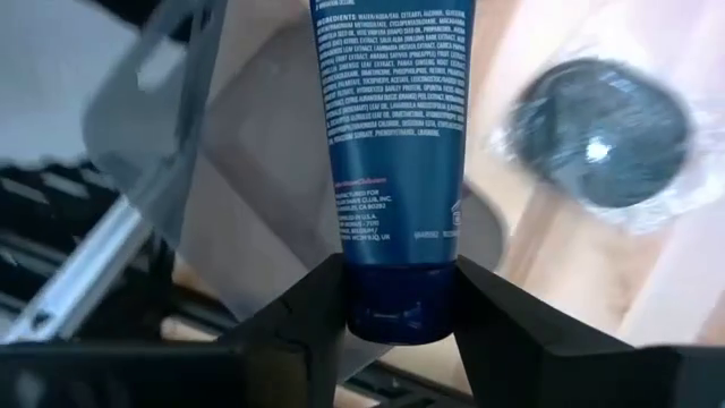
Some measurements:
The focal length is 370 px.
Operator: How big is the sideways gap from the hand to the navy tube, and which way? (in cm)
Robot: left 0.3 centimeters
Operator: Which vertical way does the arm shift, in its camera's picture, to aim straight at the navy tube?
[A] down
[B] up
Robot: [B]
